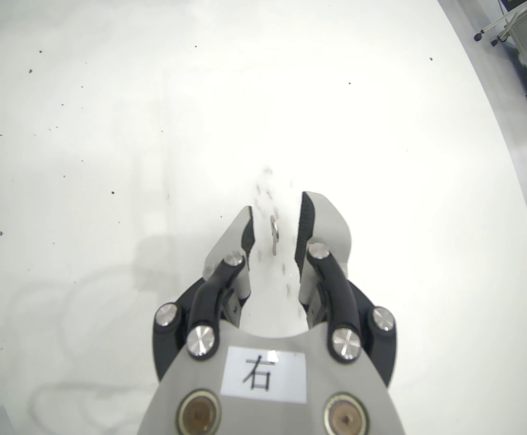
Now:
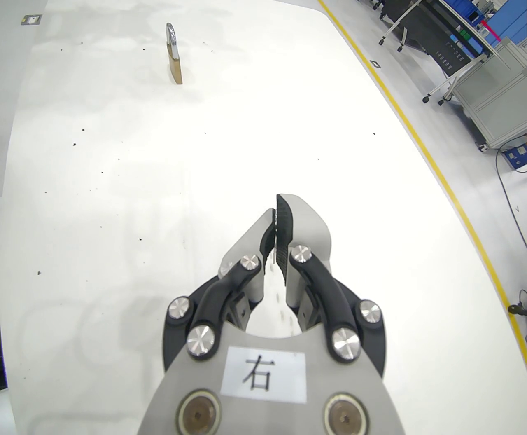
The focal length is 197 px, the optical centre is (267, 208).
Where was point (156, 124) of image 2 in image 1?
[131, 36]
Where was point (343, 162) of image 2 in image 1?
[390, 94]
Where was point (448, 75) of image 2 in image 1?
[508, 9]
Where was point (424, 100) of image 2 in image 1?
[476, 38]
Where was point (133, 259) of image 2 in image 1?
[106, 218]
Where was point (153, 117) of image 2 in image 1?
[127, 26]
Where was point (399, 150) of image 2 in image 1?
[462, 86]
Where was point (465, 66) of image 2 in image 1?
[523, 5]
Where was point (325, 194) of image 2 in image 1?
[360, 139]
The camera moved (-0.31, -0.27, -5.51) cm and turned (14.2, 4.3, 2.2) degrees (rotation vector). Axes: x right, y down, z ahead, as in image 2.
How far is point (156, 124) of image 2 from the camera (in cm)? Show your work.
Same point in image 1: (131, 36)
Lens distortion: too large to triangulate
Depth: about 24.0 cm
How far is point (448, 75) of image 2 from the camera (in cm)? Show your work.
Same point in image 1: (508, 9)
Lens distortion: too large to triangulate
Depth: about 207.8 cm
